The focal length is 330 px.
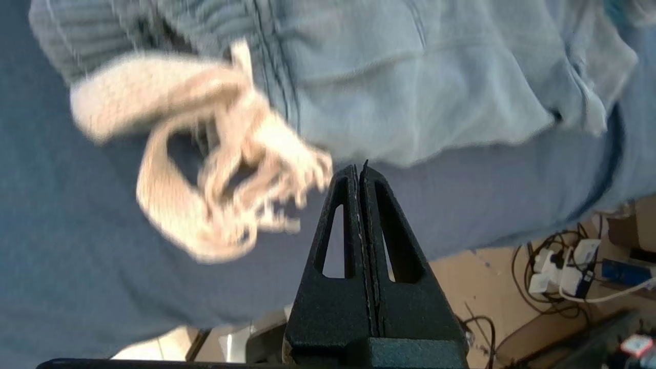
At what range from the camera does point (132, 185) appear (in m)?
0.20

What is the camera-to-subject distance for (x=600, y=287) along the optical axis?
1.13 m

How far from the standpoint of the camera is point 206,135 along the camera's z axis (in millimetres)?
184

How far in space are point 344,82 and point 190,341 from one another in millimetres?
531

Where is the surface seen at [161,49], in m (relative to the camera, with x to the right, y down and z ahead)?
(-0.082, -0.068, 0.162)

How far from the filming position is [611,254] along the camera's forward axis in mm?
1183

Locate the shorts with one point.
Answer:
[421,87]

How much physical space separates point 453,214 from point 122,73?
274 millimetres

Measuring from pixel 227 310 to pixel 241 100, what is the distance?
0.546ft

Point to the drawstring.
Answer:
[220,168]

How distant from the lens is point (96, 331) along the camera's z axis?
211mm

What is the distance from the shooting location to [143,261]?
21.0 cm

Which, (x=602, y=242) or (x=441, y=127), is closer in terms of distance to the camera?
(x=441, y=127)

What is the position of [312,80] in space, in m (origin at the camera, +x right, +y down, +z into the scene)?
(-0.009, -0.060, 0.183)

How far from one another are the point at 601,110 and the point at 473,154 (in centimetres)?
10.6

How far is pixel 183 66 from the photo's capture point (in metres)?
0.14

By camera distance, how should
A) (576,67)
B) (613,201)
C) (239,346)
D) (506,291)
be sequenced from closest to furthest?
(576,67)
(613,201)
(239,346)
(506,291)

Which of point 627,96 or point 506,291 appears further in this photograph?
point 506,291

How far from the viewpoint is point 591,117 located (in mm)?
278
